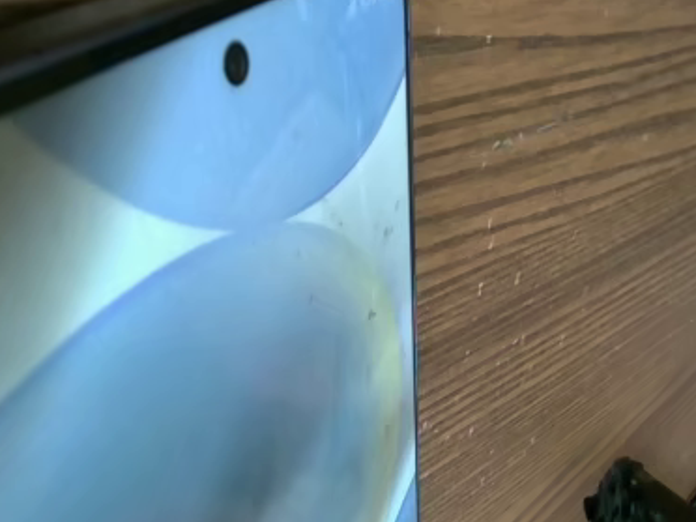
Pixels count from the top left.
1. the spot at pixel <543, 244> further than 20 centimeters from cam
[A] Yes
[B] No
[B]
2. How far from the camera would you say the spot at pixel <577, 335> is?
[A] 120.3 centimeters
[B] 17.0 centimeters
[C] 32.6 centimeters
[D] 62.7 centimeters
[B]
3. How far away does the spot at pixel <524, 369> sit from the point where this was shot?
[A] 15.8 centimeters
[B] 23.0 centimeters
[A]
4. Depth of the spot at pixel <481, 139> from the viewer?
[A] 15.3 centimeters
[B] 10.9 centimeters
[B]
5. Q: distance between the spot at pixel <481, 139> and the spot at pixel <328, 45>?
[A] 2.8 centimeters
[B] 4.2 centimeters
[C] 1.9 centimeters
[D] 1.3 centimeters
[B]
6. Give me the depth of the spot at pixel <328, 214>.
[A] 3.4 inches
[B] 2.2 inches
[A]
